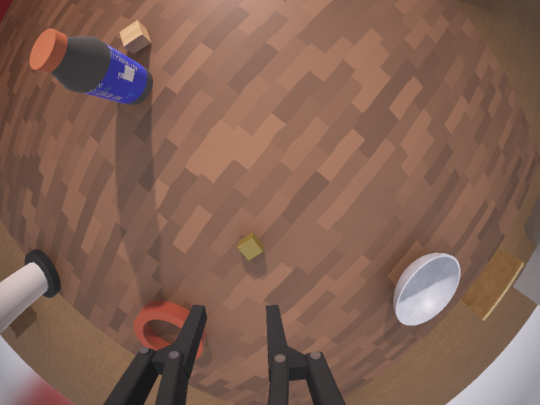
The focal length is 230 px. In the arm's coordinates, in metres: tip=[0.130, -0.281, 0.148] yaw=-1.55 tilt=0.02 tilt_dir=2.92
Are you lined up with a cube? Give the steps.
Cube: pixel (250, 246)
Going straight down, the gripper lands at: (247, 232)
Error right in the picture ≈ 0.003 m
Error up in the picture ≈ -0.009 m
Picture right, in the arm's axes = (cos(yaw), sin(yaw)) = (cos(-1.55), sin(-1.55)) = (0.021, -1.000)
Picture up, in the arm's axes = (-sin(yaw), cos(yaw)) = (1.000, 0.021)
Move = error right × picture right + error up × picture up = 0.003 × (0.021, -1.000) + (-0.009) × (1.000, 0.021) = (-0.009, -0.003) m
Goal = tip + move = (0.130, -0.281) + (-0.009, -0.003) = (0.121, -0.284) m
Distance to move = √((-0.009)² + (-0.003)²) = 0.009 m
Lined up (within 0.02 m)? 0.009 < 0.02, so yes
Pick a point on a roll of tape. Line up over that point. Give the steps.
Roll of tape: pixel (164, 313)
Going straight down, the gripper lands at: (247, 232)
Error right in the picture ≈ -0.115 m
Error up in the picture ≈ -0.104 m
Picture right, in the arm's axes = (cos(yaw), sin(yaw)) = (cos(-1.55), sin(-1.55)) = (0.021, -1.000)
Picture up, in the arm's axes = (-sin(yaw), cos(yaw)) = (1.000, 0.021)
Move = error right × picture right + error up × picture up = -0.115 × (0.021, -1.000) + (-0.104) × (1.000, 0.021) = (-0.106, 0.113) m
Goal = tip + move = (0.130, -0.281) + (-0.106, 0.113) = (0.024, -0.168) m
Distance to move = √((-0.106)² + 0.113²) = 0.155 m
Lined up before moving (within 0.02 m)? 0.155 ≥ 0.02, so no
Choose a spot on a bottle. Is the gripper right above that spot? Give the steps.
Bottle: pixel (91, 68)
Going straight down, the gripper lands at: (247, 232)
Error right in the picture ≈ -0.108 m
Error up in the picture ≈ 0.164 m
Picture right, in the arm's axes = (cos(yaw), sin(yaw)) = (cos(-1.55), sin(-1.55)) = (0.021, -1.000)
Picture up, in the arm's axes = (-sin(yaw), cos(yaw)) = (1.000, 0.021)
Move = error right × picture right + error up × picture up = -0.108 × (0.021, -1.000) + 0.164 × (1.000, 0.021) = (0.162, 0.111) m
Goal = tip + move = (0.130, -0.281) + (0.162, 0.111) = (0.292, -0.170) m
Distance to move = √(0.162² + 0.111²) = 0.196 m
Lined up (within 0.02 m)? 0.196 ≥ 0.02, so no
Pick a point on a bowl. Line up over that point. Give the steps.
Bowl: pixel (425, 288)
Going straight down, the gripper lands at: (247, 232)
Error right in the picture ≈ 0.260 m
Error up in the picture ≈ -0.108 m
Picture right, in the arm's axes = (cos(yaw), sin(yaw)) = (cos(-1.55), sin(-1.55)) = (0.021, -1.000)
Picture up, in the arm's axes = (-sin(yaw), cos(yaw)) = (1.000, 0.021)
Move = error right × picture right + error up × picture up = 0.260 × (0.021, -1.000) + (-0.108) × (1.000, 0.021) = (-0.103, -0.262) m
Goal = tip + move = (0.130, -0.281) + (-0.103, -0.262) = (0.027, -0.543) m
Distance to move = √((-0.103)² + (-0.262)²) = 0.282 m
Lined up before moving (within 0.02 m)? 0.282 ≥ 0.02, so no
